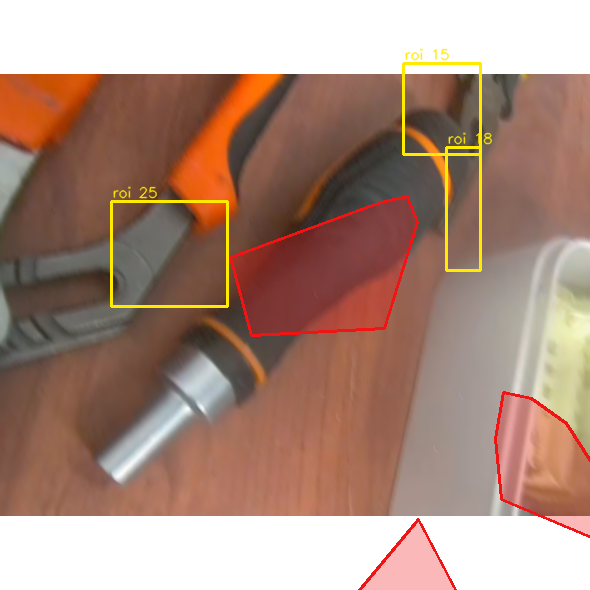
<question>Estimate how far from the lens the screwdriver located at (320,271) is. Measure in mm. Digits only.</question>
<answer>171</answer>
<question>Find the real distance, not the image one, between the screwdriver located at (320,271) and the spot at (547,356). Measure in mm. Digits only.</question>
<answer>92</answer>
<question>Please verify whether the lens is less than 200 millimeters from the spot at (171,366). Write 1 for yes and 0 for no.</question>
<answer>1</answer>
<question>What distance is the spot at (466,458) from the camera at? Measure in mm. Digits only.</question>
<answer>178</answer>
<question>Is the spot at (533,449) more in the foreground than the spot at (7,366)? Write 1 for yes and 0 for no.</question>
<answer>0</answer>
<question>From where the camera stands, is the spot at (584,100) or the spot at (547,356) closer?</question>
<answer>spot at (547,356)</answer>
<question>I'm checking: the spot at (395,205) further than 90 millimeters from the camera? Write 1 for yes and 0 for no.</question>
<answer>1</answer>
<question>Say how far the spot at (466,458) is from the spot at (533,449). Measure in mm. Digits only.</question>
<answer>26</answer>
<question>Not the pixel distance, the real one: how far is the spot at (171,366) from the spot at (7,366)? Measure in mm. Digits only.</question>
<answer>38</answer>
